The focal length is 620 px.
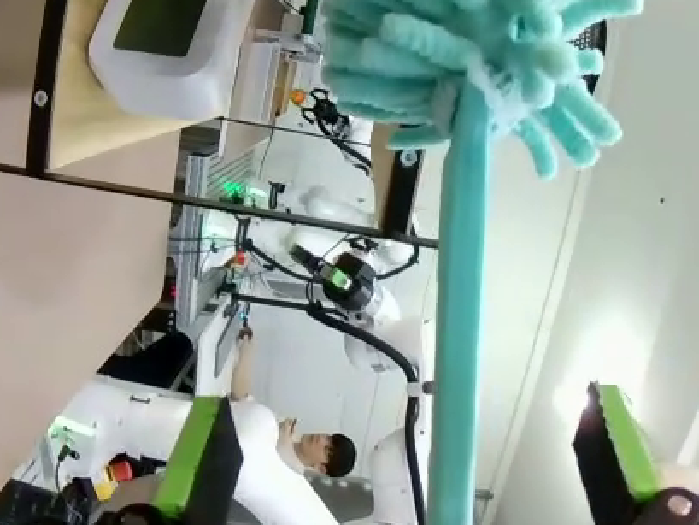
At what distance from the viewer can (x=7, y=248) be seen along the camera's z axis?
0.531 metres

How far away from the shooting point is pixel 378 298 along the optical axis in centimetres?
115.4

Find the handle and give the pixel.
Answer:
(453, 373)

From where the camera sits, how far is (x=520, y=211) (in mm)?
3850

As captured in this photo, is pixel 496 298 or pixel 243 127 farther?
pixel 496 298

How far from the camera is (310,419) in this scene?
14.119 feet

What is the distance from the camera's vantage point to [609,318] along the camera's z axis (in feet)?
10.438

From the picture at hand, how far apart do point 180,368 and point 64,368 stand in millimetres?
1685

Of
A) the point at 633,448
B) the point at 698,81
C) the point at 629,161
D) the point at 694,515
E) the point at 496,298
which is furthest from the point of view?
the point at 496,298

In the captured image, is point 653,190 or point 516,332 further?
point 516,332

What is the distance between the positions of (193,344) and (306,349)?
2.023m

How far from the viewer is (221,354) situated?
265.4 centimetres

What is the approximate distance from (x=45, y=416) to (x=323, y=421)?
3.759m

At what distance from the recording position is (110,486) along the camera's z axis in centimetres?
113.3

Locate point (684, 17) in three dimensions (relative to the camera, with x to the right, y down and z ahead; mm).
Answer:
(1657, -1204, 2596)

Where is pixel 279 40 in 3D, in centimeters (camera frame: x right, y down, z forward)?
(-28.2, -86.5, 231.1)

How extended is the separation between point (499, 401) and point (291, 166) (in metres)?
2.201

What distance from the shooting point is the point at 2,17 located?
0.434 meters
